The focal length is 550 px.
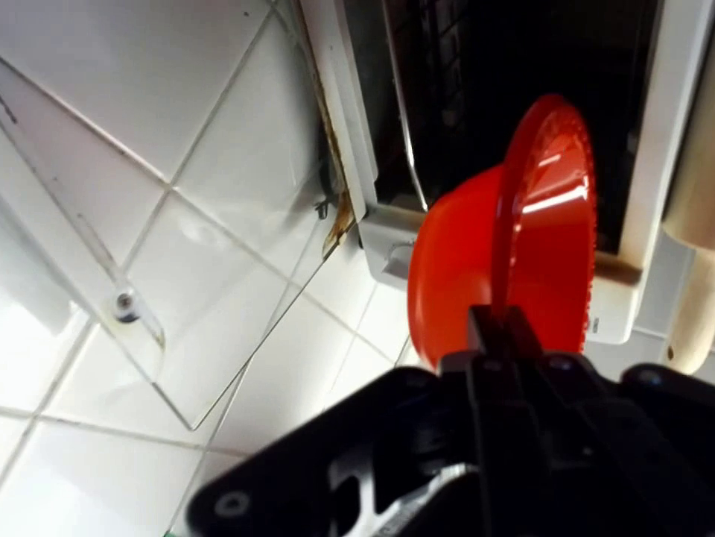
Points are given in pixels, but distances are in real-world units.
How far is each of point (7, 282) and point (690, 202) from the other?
0.297m

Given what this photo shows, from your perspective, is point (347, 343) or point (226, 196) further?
point (347, 343)

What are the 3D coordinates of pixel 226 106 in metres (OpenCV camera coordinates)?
(-0.065, -0.080, 0.278)

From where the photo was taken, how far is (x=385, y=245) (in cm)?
36.8

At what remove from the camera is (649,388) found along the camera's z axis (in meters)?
0.112

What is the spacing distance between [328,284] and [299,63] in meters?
0.154

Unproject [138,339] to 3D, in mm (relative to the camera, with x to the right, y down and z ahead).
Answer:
(-86, 28, 222)

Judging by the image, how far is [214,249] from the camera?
0.295 meters

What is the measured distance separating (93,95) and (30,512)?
0.177 m

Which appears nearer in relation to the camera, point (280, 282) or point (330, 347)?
point (280, 282)

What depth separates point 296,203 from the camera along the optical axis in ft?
1.129

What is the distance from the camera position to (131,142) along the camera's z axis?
0.240m

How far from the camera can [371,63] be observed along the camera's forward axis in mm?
312

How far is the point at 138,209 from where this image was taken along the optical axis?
25.1cm

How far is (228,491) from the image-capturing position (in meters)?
0.089

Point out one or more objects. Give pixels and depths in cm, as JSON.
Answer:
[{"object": "bowl", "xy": [456, 260], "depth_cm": 18.5}]

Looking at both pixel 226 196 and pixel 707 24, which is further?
pixel 226 196

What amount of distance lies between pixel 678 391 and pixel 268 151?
0.250m
